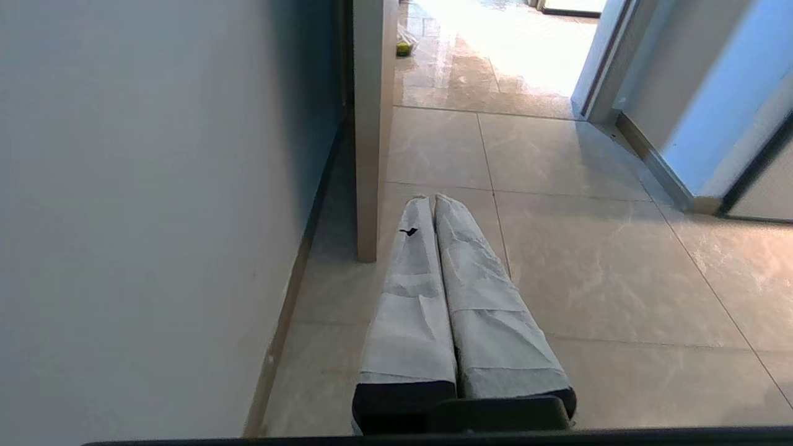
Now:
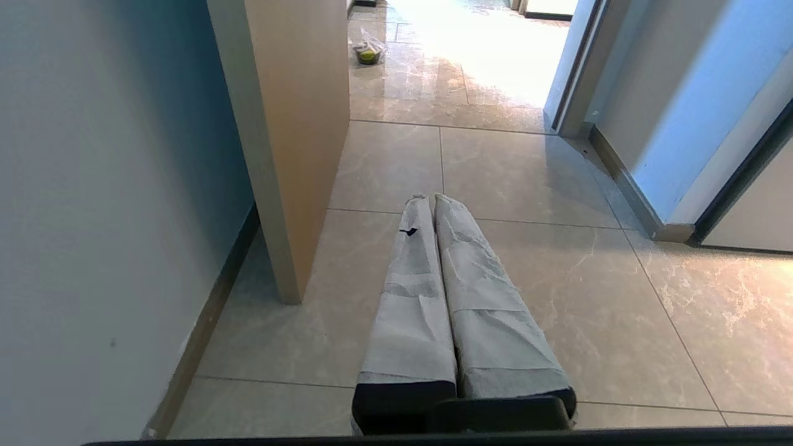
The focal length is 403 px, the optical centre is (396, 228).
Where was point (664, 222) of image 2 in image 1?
[694, 194]
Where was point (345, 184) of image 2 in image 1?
[397, 162]
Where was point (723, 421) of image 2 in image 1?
[758, 359]
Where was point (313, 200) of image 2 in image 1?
[383, 170]
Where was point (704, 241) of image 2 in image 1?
[730, 213]
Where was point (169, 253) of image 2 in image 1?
[281, 206]
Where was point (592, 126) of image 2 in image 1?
[619, 113]
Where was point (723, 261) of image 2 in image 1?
[748, 230]
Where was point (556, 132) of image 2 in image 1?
[585, 118]
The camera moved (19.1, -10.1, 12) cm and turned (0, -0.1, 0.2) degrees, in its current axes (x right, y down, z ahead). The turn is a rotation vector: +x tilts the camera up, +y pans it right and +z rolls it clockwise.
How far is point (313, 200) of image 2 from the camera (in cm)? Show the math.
Match in image 1: (383, 170)
Lens distortion: small
Without the rotation = (383, 170) rotated by (0, 0.1, -0.2) degrees = (384, 170)
Parallax in x = 384 − 313 = 71 px
Pixels from centre = 384 − 396 = -12 px
Depth = (focal length × move right − pixels from centre × move ahead) / parallax = (403 × 19.1 − (-12) × 12) / 71 = (7697.3 − (-144)) / 71 = 7841.3 / 71 = 110.4 cm
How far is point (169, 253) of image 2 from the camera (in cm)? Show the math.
Match in image 1: (281, 206)
Lens distortion: small
Without the rotation = (281, 206) rotated by (0, 0.1, -0.2) degrees = (282, 206)
Parallax in x = 282 − 169 = 113 px
Pixels from centre = 282 − 396 = -114 px
Depth = (focal length × move right − pixels from centre × move ahead) / parallax = (403 × 19.1 − (-114) × 12) / 113 = (7697.3 − (-1368)) / 113 = 9065.3 / 113 = 80.2 cm
